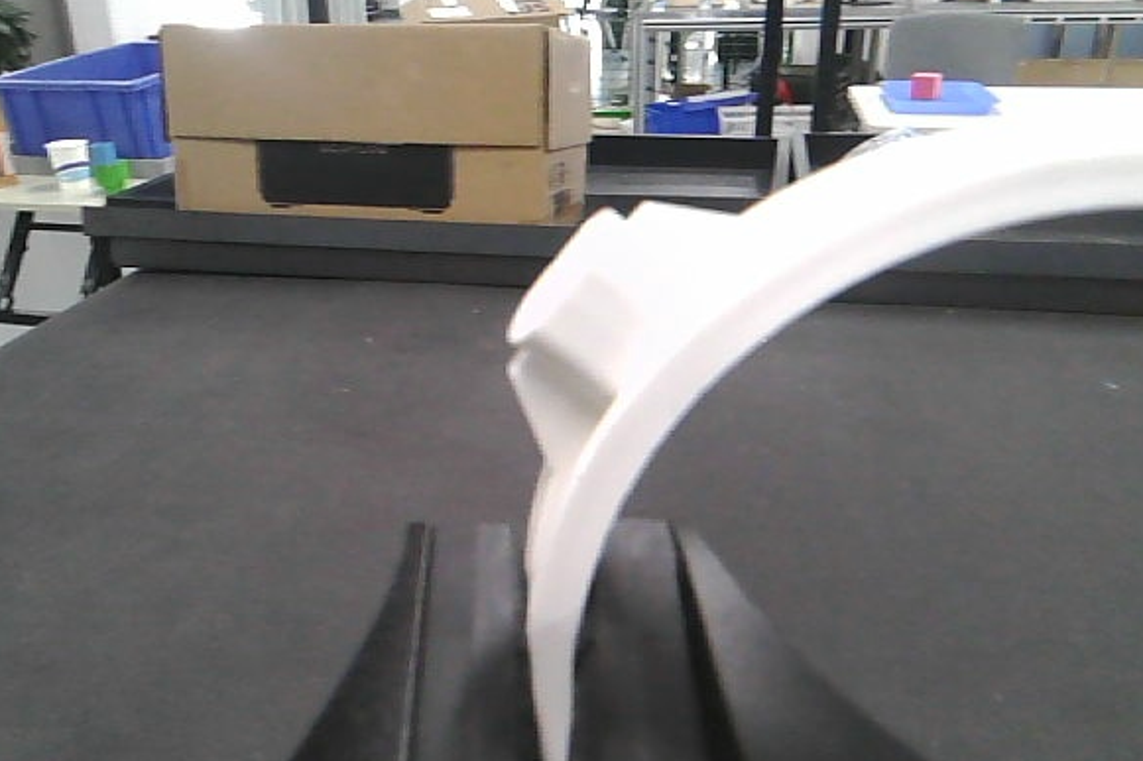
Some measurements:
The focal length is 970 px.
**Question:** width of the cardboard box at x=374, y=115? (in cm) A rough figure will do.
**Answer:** about 21 cm

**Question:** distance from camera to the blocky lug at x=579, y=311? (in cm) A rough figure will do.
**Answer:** about 9 cm

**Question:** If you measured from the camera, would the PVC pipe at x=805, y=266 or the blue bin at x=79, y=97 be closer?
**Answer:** the PVC pipe

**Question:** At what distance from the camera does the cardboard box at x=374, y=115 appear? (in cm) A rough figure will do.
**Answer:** about 108 cm

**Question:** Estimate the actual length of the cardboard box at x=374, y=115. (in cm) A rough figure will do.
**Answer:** about 49 cm

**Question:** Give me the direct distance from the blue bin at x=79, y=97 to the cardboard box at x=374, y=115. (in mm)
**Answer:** about 915 mm

